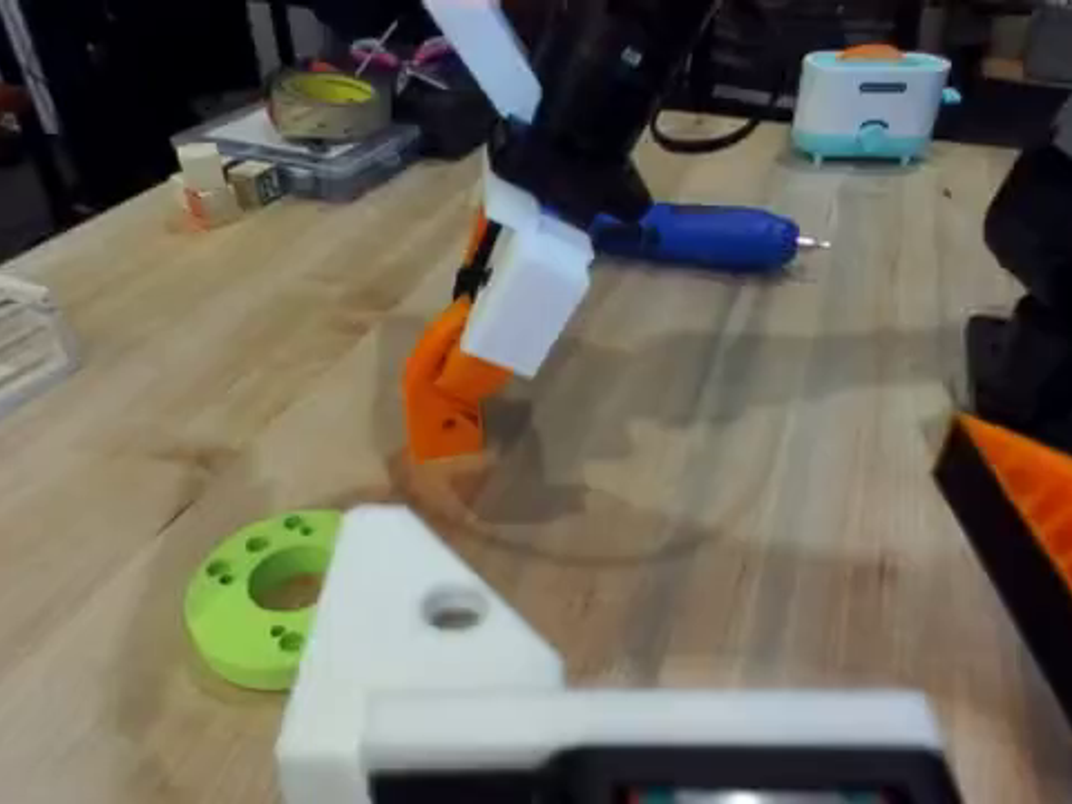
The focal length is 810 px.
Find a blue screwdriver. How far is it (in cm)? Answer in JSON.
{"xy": [738, 242], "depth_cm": 59.4}
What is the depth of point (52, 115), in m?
2.349
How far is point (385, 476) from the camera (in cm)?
43.2
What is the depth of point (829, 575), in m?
0.378
